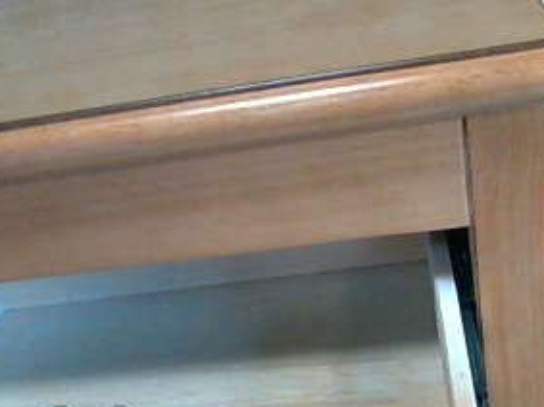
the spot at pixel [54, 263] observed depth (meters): 0.42
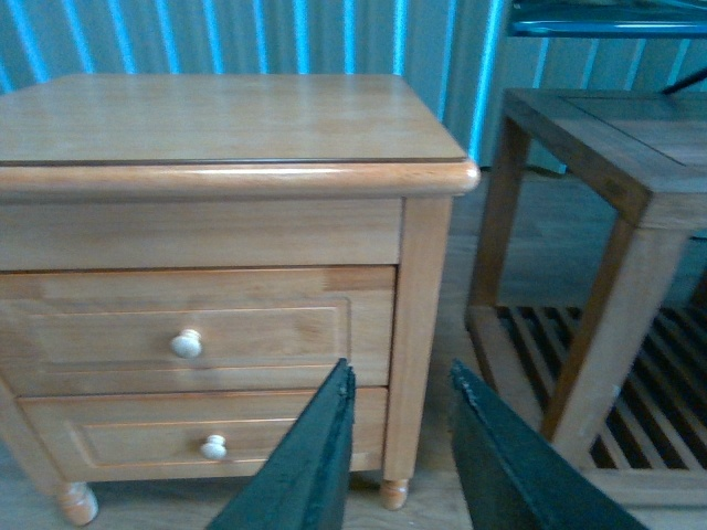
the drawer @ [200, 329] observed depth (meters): 0.40
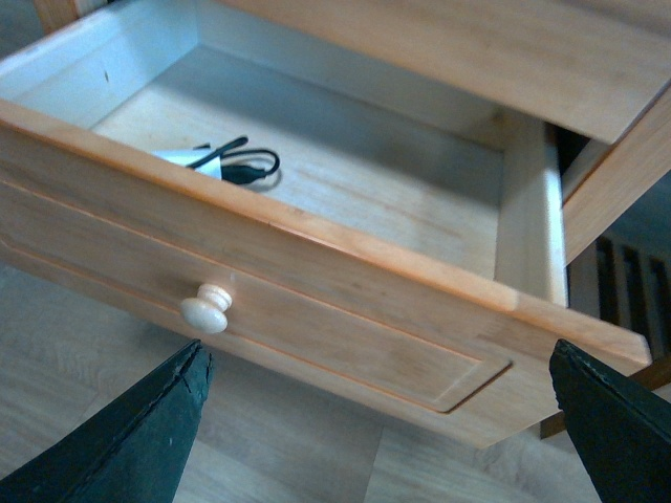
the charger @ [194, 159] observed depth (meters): 0.30
